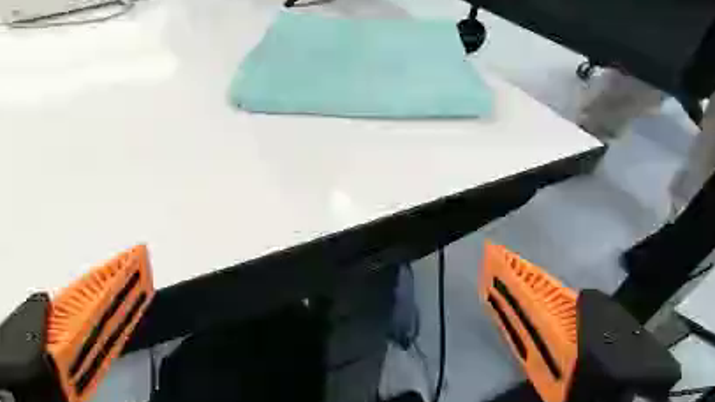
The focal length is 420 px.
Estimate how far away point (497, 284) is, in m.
0.166
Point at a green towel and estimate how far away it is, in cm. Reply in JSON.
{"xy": [323, 66], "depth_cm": 46.1}
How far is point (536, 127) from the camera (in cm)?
37.0
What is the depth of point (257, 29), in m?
0.563
